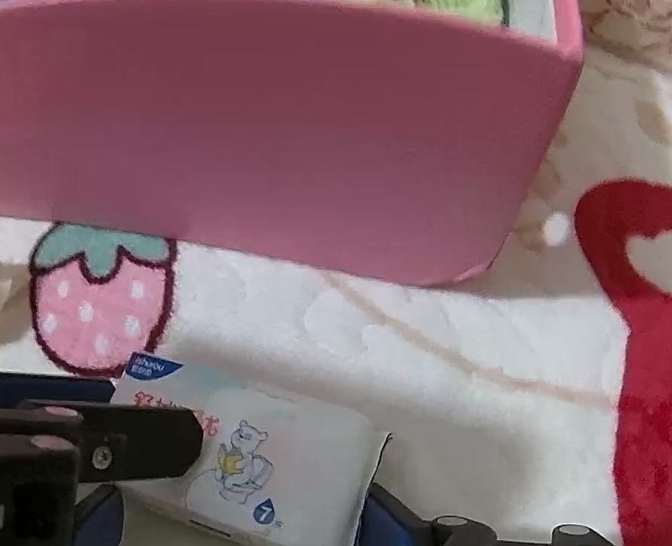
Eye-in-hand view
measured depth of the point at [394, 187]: 0.15 metres
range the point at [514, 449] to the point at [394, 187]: 0.09 metres
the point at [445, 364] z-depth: 0.18 metres
